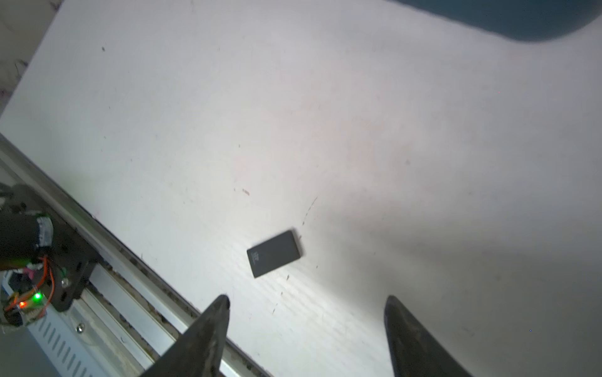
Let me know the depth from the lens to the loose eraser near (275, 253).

roughly 188 millimeters

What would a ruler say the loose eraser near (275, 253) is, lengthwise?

roughly 46 millimeters

